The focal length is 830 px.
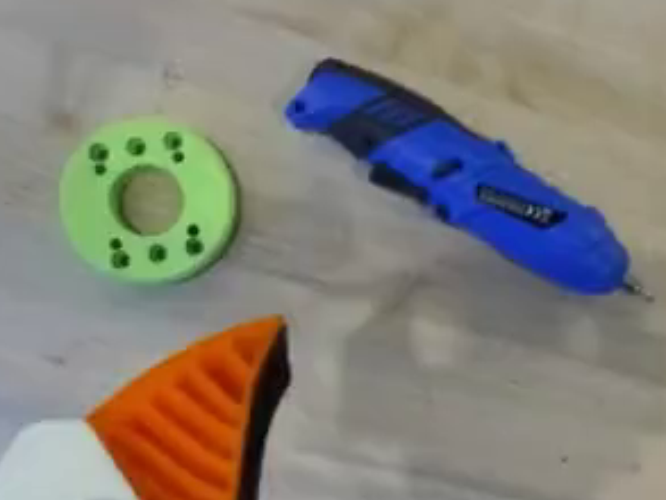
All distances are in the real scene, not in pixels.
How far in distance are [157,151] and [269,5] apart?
4.15 inches

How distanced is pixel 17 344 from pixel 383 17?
272mm

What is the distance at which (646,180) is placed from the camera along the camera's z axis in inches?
18.92

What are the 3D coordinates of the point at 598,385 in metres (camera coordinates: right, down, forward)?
(0.158, 0.081, 0.476)

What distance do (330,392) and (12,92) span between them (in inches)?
9.35

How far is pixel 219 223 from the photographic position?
1.518 feet

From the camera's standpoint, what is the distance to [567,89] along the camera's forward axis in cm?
48.4

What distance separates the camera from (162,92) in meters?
0.488

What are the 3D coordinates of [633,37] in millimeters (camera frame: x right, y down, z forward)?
(180, -129, 485)

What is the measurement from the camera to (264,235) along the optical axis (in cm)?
48.3

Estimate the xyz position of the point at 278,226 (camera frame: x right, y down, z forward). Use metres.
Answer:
(-0.029, -0.013, 0.483)

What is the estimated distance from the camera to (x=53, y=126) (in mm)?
488

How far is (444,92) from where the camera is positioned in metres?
0.485

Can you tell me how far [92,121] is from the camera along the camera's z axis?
48.8 centimetres

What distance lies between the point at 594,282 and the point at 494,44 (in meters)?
0.155

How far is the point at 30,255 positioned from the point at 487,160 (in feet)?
0.831

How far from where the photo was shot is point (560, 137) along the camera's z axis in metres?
0.483

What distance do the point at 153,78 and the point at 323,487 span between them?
248 mm
